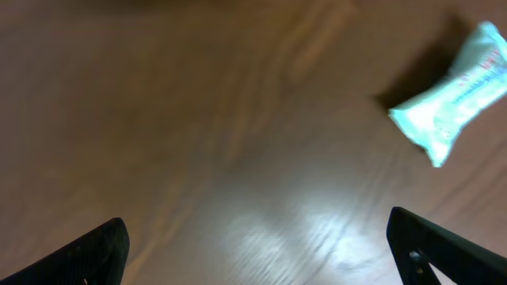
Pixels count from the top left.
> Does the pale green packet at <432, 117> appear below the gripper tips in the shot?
No.
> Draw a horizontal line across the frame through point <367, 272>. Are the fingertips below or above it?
The fingertips appear above point <367, 272> in the frame.
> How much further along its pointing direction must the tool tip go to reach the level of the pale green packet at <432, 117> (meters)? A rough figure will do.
Around 0.18 meters to go.
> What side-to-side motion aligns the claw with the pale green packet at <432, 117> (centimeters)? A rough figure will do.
Something like 19 centimeters right.
